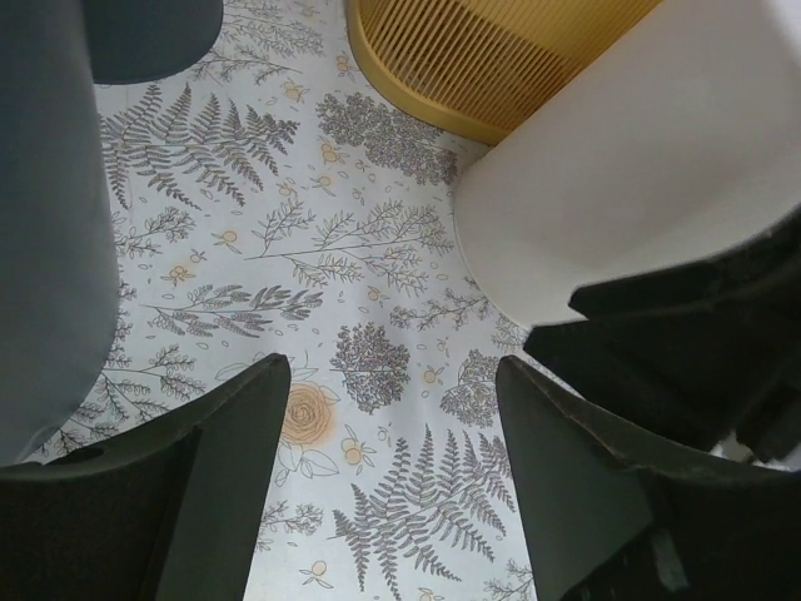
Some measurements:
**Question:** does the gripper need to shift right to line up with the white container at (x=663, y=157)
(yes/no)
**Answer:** yes

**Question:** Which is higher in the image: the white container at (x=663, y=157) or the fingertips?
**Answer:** the white container at (x=663, y=157)

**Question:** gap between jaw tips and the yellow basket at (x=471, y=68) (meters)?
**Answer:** 0.326

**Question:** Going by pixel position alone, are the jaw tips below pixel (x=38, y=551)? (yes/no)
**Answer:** no

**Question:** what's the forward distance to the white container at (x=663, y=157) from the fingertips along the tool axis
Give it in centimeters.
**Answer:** 15.3

